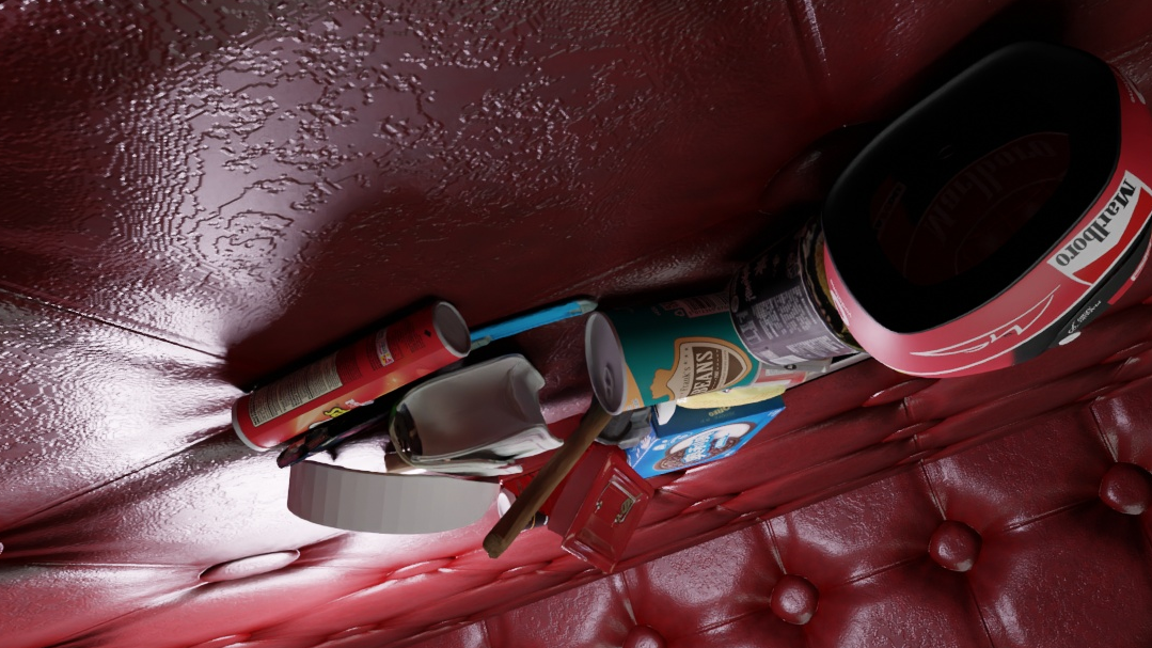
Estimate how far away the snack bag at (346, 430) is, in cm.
92.2
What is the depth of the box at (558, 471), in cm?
116.6
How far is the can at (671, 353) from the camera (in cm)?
94.9
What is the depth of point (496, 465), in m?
1.164
